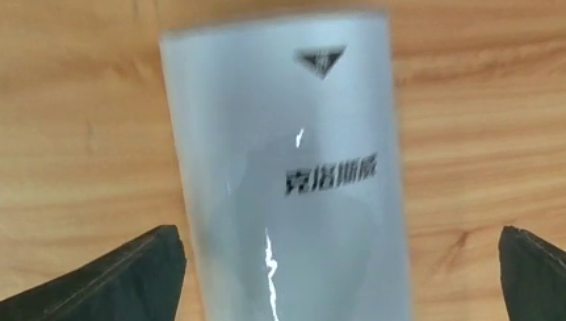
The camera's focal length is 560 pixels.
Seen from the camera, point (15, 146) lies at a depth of 0.190 meters.
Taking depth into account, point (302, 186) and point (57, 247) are 0.100 meters apart.
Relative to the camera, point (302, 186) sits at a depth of 0.143 meters.
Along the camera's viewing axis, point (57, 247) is 0.197 meters out.
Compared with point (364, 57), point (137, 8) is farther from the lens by 0.046 meters.
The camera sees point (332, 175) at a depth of 0.143 meters.
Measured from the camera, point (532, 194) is 0.225 meters away.
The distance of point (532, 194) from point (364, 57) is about 0.123 meters.
